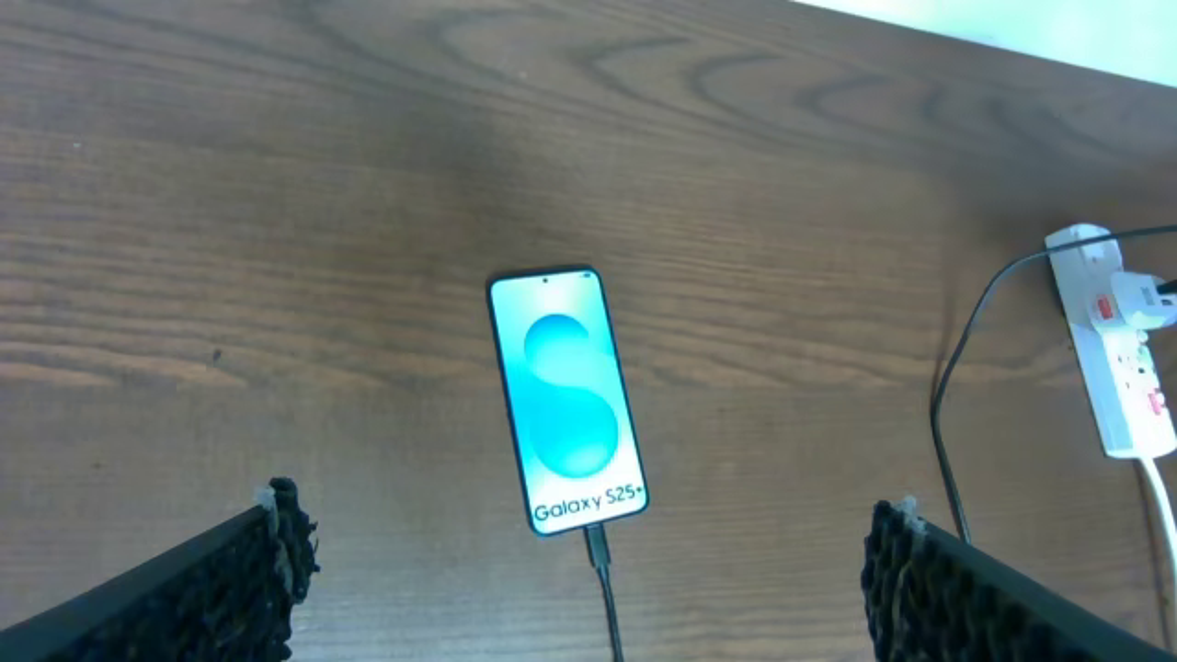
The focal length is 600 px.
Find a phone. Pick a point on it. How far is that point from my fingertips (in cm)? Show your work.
Where the fingertips would meet: at (587, 542), depth ≈ 9.5 cm
Phone: at (582, 475), depth ≈ 35.8 cm
Ahead = object depth − fingertip depth = 35.8 − 9.5 = 26.3 cm
Right of the fingertips ≈ -0.6 cm
Down from the fingertips ≈ 5.2 cm
Total distance = √(ahead² + right² + down²) = √(26.3² + (-0.6)² + 5.2²) = 26.8 cm
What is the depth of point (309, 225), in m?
0.36
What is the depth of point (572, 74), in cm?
44.1
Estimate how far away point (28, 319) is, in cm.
30.2
